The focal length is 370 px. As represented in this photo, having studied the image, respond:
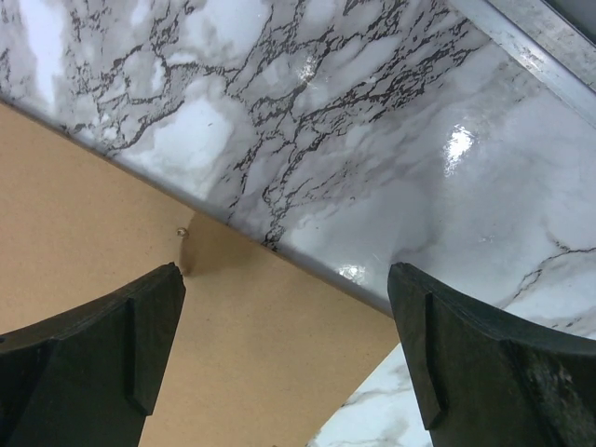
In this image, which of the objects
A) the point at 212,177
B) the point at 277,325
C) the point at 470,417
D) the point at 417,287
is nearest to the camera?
the point at 470,417

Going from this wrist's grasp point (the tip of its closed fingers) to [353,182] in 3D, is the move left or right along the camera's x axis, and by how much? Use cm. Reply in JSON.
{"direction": "right", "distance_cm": 2.6}

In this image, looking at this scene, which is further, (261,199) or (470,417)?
(261,199)

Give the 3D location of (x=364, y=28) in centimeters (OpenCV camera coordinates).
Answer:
(2.1, -6.4, 11.9)

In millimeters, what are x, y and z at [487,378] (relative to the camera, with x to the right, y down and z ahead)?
(38, 31, 74)

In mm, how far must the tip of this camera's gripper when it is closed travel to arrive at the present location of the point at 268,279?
15

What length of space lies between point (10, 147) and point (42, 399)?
5.05 inches

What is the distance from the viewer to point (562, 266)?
14.2 centimetres

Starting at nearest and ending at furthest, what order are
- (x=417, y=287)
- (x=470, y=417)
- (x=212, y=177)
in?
(x=470, y=417)
(x=417, y=287)
(x=212, y=177)

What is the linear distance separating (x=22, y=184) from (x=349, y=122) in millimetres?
143

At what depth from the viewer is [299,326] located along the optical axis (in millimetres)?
168

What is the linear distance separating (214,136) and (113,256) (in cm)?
7.7

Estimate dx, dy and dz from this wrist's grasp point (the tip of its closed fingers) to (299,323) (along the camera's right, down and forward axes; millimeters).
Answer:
(6, 25, 19)

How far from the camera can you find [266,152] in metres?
0.139

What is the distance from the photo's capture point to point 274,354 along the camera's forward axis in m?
0.177

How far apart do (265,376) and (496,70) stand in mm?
165

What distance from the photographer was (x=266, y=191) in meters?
0.145

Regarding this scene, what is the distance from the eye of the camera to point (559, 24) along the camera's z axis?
0.110 meters

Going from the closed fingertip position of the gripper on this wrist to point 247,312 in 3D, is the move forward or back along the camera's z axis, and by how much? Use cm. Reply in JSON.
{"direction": "forward", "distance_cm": 2.0}

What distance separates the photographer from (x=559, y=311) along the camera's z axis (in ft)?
0.492

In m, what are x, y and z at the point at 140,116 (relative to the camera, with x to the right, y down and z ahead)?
(-0.062, -0.042, 0.139)

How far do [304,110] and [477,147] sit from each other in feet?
0.206

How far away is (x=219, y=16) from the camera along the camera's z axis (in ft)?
0.402

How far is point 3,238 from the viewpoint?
171mm

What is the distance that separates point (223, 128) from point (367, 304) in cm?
9.4

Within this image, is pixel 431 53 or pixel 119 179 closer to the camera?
pixel 431 53
